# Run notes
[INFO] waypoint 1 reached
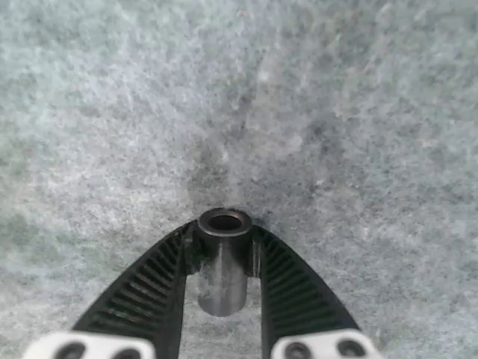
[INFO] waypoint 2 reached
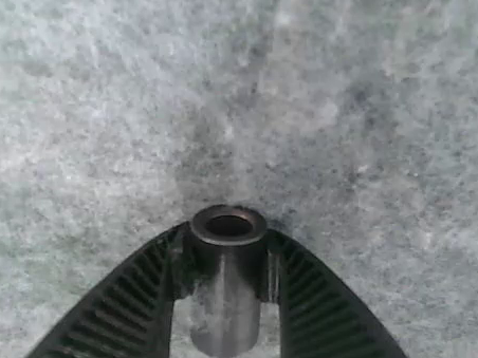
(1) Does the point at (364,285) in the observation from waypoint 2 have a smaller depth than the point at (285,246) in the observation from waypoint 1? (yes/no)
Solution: no
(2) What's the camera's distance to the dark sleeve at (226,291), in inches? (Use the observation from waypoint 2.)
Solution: 4.4
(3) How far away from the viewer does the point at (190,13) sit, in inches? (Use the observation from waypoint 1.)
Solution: 3.9
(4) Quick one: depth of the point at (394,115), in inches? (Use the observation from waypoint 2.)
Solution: 4.3
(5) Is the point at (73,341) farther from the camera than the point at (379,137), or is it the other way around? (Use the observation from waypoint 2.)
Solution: point at (379,137)
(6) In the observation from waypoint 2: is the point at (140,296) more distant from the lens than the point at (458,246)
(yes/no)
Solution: no
